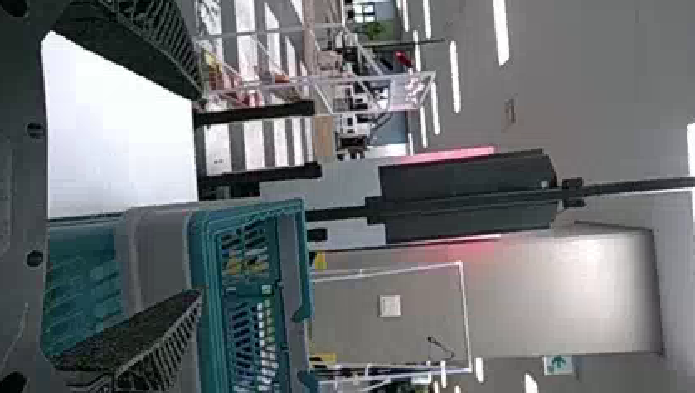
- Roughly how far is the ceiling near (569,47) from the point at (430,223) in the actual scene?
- 2.44 m
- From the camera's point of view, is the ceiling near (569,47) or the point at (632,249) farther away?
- the ceiling near (569,47)
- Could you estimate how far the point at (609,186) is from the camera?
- 1.37 m
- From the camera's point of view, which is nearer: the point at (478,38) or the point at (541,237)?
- the point at (541,237)
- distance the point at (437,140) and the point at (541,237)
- 4.92 m
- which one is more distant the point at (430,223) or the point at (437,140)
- the point at (437,140)
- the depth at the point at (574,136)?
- 2.84 m
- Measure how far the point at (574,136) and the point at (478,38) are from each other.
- 2.76 m
